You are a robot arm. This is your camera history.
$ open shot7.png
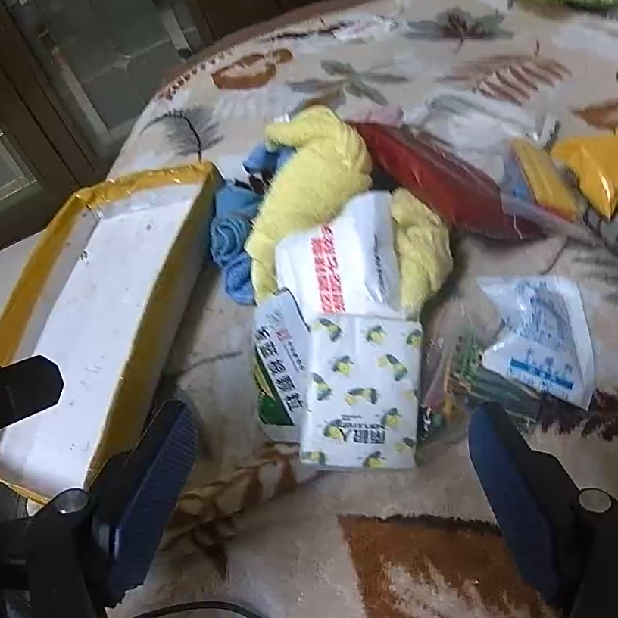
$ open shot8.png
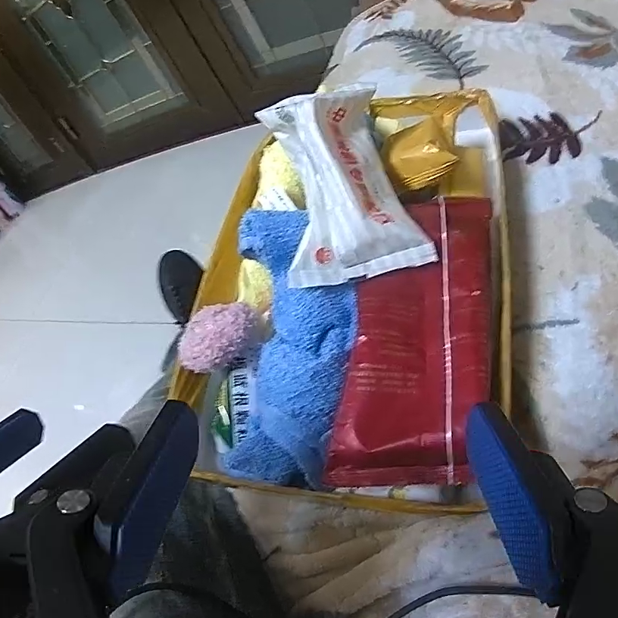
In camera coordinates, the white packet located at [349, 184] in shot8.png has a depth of 9 inches.
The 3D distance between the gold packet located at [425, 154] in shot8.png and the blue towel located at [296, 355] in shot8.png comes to 5 inches.
